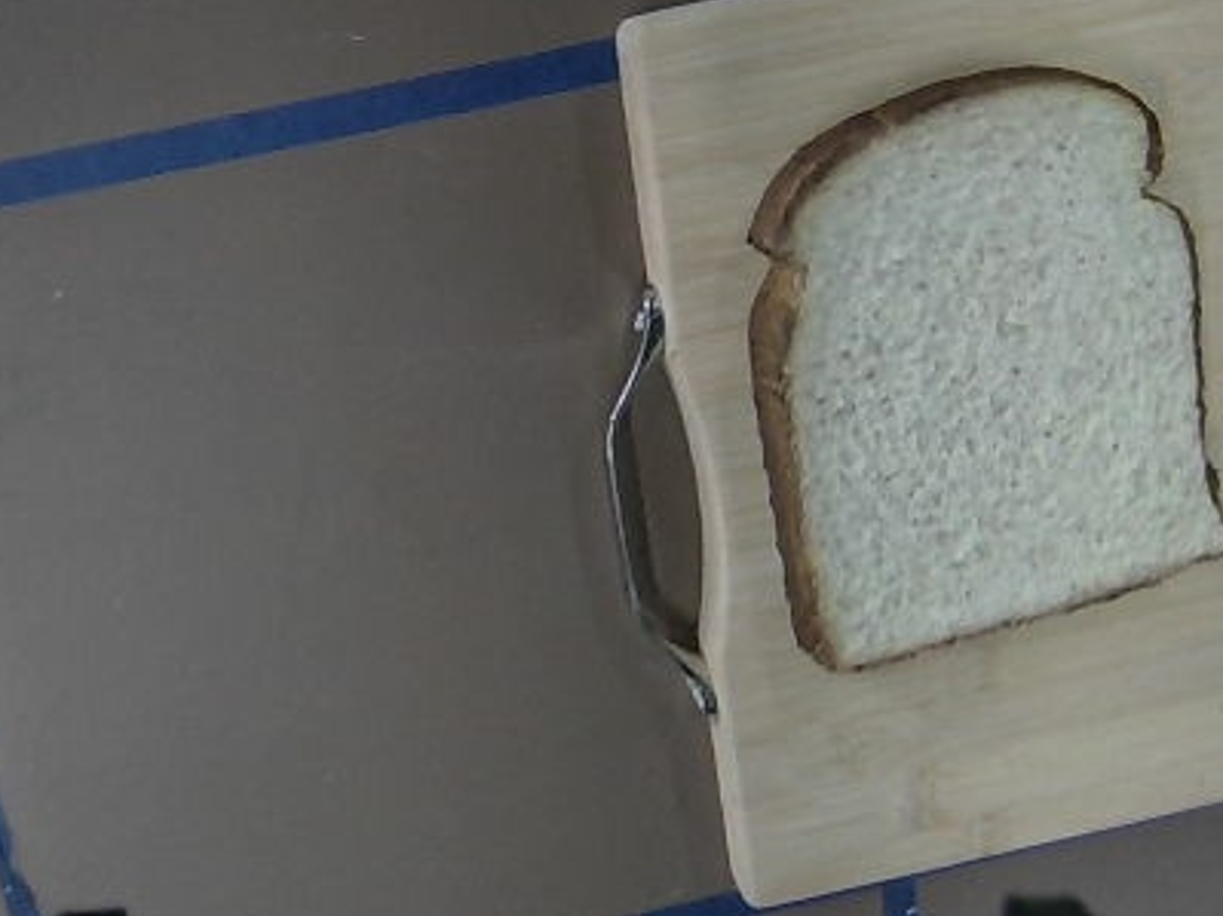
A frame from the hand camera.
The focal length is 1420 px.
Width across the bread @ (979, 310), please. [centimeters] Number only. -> 10.6
